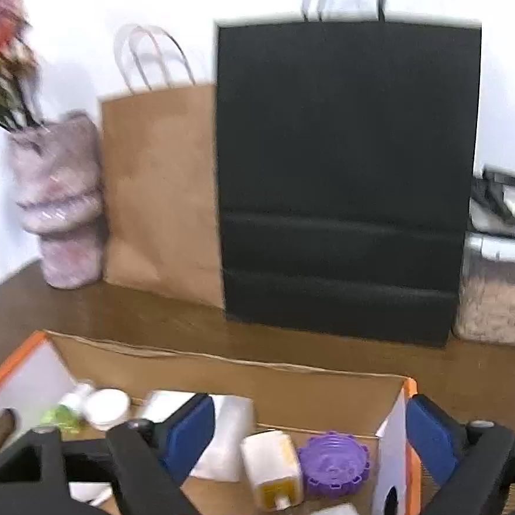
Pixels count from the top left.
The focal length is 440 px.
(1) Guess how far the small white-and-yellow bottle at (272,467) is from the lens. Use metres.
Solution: 0.27
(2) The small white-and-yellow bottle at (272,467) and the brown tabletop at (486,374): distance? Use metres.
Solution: 0.24
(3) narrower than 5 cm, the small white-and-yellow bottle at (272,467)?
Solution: Yes
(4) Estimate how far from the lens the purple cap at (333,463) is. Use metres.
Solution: 0.29
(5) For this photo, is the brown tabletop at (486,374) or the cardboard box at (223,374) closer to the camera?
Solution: cardboard box
